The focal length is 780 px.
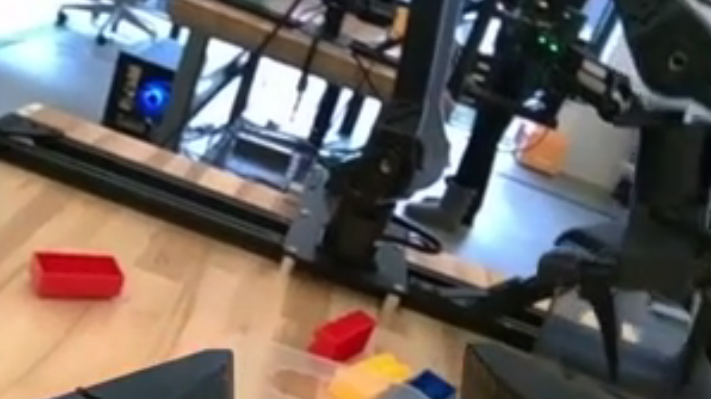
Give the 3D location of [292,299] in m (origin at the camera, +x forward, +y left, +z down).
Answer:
(0.701, 0.059, 0.092)

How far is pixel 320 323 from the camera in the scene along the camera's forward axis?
2.239ft

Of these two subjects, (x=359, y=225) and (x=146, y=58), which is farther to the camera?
(x=146, y=58)

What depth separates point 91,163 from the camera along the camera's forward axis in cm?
78.3

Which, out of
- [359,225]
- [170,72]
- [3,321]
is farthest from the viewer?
[170,72]

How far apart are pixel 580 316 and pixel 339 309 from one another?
0.235 m

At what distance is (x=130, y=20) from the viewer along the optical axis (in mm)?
4186

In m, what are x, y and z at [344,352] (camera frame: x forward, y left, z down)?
(0.632, 0.010, 0.126)

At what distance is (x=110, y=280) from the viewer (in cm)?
57.9

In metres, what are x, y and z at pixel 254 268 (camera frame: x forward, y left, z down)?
(0.732, 0.098, 0.067)

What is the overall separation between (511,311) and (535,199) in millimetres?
3490

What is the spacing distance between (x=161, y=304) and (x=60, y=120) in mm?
346

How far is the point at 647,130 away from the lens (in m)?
0.616

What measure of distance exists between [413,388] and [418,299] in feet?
0.602

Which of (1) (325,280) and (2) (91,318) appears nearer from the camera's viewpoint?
(2) (91,318)

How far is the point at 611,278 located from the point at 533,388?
0.596m

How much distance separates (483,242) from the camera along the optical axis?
3.298 metres

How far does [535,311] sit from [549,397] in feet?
2.424

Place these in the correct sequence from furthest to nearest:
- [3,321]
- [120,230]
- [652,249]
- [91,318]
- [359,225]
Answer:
[359,225], [120,230], [652,249], [91,318], [3,321]

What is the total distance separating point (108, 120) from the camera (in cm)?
270.7

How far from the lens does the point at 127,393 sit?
8.0 centimetres

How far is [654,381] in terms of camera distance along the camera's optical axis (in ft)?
2.422
